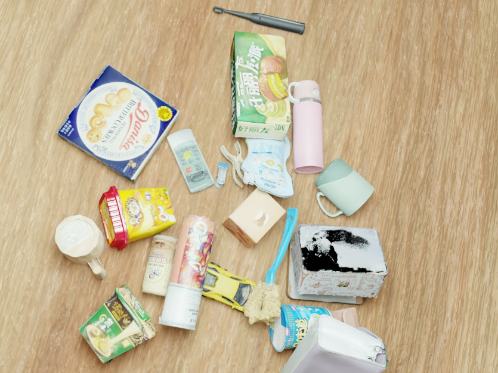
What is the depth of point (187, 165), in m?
1.149
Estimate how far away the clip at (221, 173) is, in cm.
117.1
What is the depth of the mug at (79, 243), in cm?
104.6
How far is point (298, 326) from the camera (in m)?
1.061
